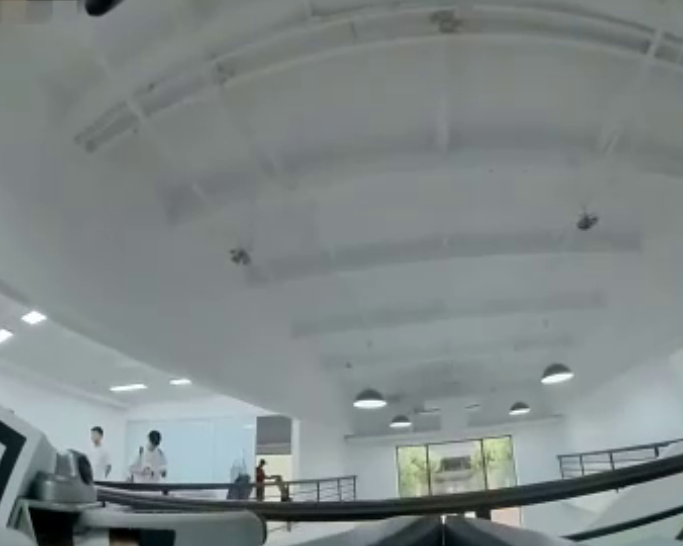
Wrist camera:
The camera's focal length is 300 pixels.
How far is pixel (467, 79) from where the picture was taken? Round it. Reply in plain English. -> Seen from the camera, pixel (467, 79) lies at a depth of 2.2 metres.
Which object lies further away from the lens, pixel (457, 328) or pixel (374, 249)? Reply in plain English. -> Of pixel (457, 328) and pixel (374, 249), the one with the larger depth is pixel (457, 328).
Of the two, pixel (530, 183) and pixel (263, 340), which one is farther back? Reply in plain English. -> For pixel (530, 183) versus pixel (263, 340), the deeper object is pixel (263, 340).
